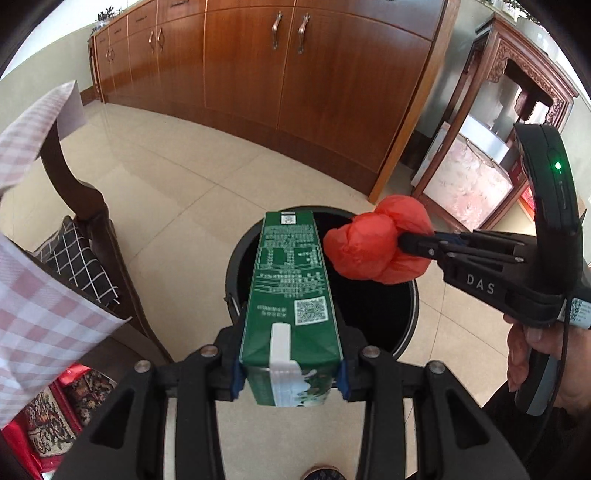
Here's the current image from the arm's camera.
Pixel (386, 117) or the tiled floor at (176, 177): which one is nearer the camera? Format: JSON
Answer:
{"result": "pixel (386, 117)"}
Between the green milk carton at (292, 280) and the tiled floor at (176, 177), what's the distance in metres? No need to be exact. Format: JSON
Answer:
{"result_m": 0.74}
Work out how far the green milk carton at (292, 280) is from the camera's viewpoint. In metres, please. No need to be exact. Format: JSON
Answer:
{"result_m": 0.11}
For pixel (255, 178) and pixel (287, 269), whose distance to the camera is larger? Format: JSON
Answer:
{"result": "pixel (255, 178)"}
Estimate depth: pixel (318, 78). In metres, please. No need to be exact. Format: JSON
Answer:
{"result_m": 0.51}
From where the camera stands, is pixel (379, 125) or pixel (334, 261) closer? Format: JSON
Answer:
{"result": "pixel (334, 261)"}
